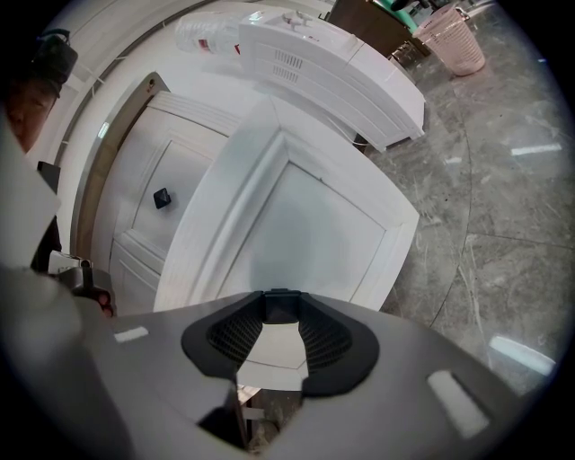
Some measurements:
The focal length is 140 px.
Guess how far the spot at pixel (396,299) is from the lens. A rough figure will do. 27 centimeters from the camera.
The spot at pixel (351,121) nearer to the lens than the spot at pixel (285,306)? no
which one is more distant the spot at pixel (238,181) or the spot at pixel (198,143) The spot at pixel (198,143) is the more distant one.
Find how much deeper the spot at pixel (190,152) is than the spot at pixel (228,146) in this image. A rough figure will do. The spot at pixel (190,152) is farther by 11 centimeters.
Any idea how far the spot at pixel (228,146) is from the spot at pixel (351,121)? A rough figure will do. About 73 centimeters, straight-line.
